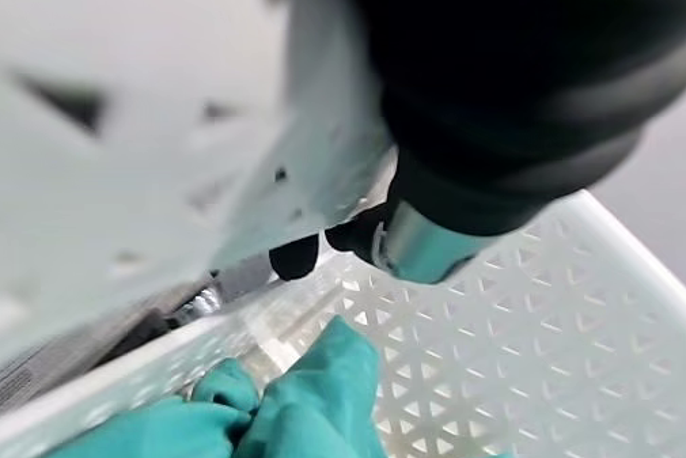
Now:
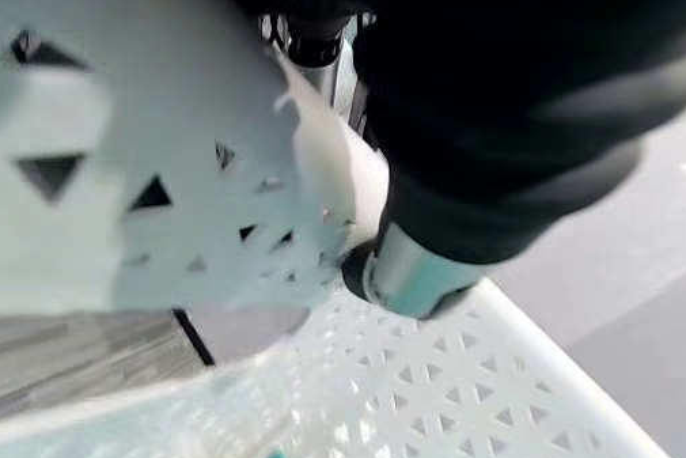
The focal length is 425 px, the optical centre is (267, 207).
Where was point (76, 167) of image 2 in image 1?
moved
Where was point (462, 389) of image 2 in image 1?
hidden
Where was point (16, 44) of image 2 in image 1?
moved
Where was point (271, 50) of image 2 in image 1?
moved
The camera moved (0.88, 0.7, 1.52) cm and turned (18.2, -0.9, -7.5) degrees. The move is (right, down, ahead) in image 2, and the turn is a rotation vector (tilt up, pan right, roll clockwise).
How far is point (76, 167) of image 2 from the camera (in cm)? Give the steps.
Same point in image 1: it moved, so can't triangulate
Estimated depth ≈ 5.1 cm
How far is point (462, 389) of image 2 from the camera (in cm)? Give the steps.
Same point in image 1: hidden, so can't triangulate
Estimated depth ≈ 15.7 cm
